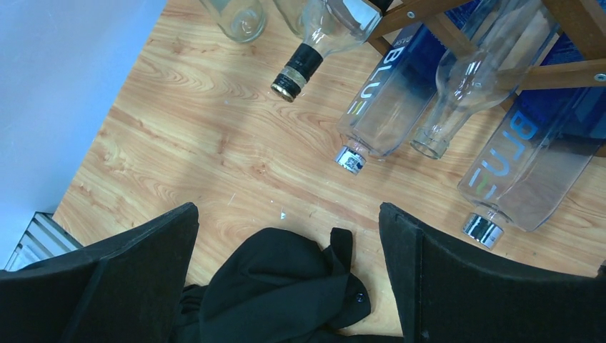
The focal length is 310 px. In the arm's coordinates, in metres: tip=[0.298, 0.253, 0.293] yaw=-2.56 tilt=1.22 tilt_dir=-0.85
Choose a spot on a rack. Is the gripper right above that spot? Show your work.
Rack: pixel (577, 73)
Where the gripper would land: (371, 250)
Error right in the image: about 0.184 m
Error up in the image: about 0.115 m
Image right, in the arm's axes = (cos(yaw), sin(yaw)) = (cos(-2.56), sin(-2.56)) = (-0.836, -0.549)
Image up, in the arm's axes = (-sin(yaw), cos(yaw)) = (0.549, -0.836)
Move = error right * image right + error up * image up = 0.184 * (-0.836, -0.549) + 0.115 * (0.549, -0.836) = (-0.091, -0.197) m
Target = tip + move = (0.298, 0.253) + (-0.091, -0.197) = (0.207, 0.056) m
Length of the move = sqrt((-0.091)^2 + (-0.197)^2) = 0.217 m
Lined up (within 0.02 m)? 0.217 >= 0.02, so no
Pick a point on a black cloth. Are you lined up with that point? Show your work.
Black cloth: pixel (283, 294)
Where the gripper would land: (371, 250)
Error right in the image: about -0.102 m
Error up in the image: about -0.053 m
Image right, in the arm's axes = (cos(yaw), sin(yaw)) = (cos(-2.56), sin(-2.56)) = (-0.836, -0.549)
Image up, in the arm's axes = (-sin(yaw), cos(yaw)) = (0.549, -0.836)
Move = error right * image right + error up * image up = -0.102 * (-0.836, -0.549) + (-0.053) * (0.549, -0.836) = (0.056, 0.100) m
Target = tip + move = (0.298, 0.253) + (0.056, 0.100) = (0.354, 0.353) m
Length of the move = sqrt(0.056^2 + 0.100^2) = 0.115 m
Lined up (within 0.02 m)? 0.115 >= 0.02, so no
